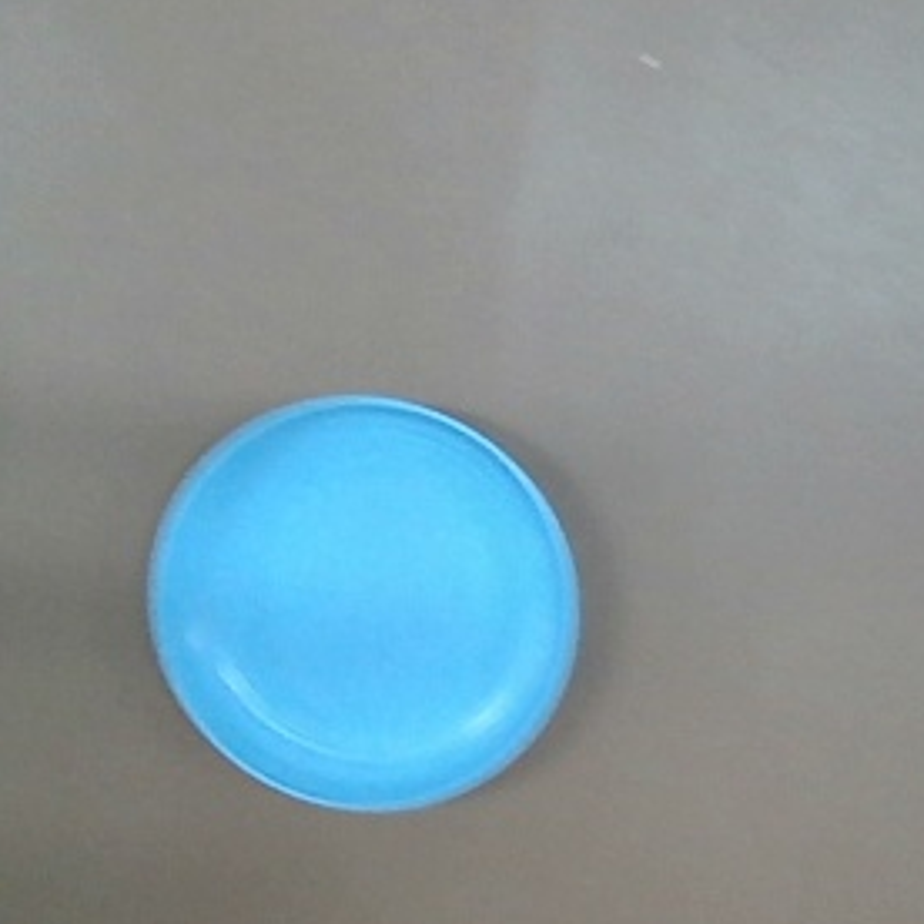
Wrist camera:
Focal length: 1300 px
narrower than 330mm, the plate?
yes
distance camera the plate
No need to be exact.
approx. 618mm
